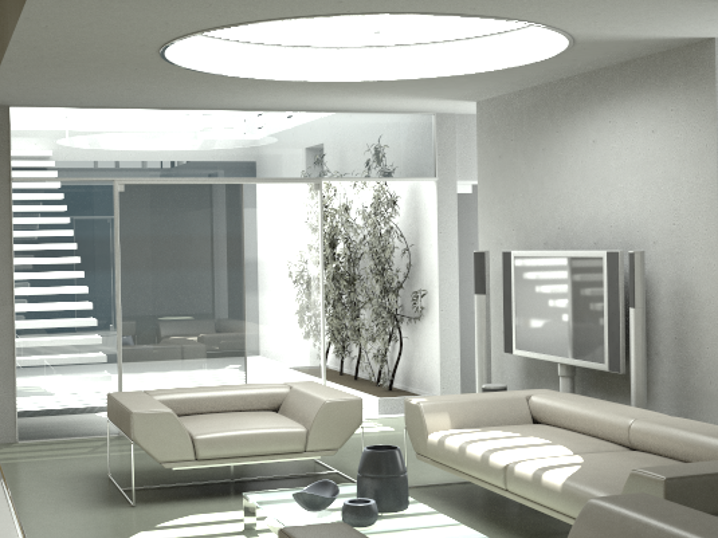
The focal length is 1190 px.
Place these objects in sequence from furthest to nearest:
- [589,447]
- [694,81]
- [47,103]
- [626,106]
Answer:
[47,103] > [626,106] > [694,81] > [589,447]

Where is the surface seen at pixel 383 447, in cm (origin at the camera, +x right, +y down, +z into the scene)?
(12, 92, 613)

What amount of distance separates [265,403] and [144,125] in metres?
2.94

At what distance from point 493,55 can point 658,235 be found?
164 centimetres

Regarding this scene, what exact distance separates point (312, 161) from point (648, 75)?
3.53 metres

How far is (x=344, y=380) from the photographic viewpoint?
12.4 m

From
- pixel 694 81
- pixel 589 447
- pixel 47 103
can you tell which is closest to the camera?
pixel 589 447

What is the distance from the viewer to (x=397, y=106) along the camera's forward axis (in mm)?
10128

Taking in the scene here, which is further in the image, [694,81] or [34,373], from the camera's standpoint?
[34,373]

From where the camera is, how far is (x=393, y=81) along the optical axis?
8508 mm

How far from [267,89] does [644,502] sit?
17.0 feet

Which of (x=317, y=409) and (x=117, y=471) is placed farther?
(x=117, y=471)

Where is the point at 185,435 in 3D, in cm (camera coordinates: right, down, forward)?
(-104, 100, 715)

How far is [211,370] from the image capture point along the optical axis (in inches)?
393

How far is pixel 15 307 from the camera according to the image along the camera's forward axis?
945 centimetres

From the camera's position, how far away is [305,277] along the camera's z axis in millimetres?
10247

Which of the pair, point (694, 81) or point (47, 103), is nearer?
point (694, 81)

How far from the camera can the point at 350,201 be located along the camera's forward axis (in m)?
12.0

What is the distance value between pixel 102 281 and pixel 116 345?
54cm

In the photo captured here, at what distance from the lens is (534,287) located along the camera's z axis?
8587mm

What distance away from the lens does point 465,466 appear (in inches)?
261

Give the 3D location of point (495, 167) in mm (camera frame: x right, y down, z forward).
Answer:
(1098, -820, 9606)

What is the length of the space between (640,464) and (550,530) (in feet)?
2.38
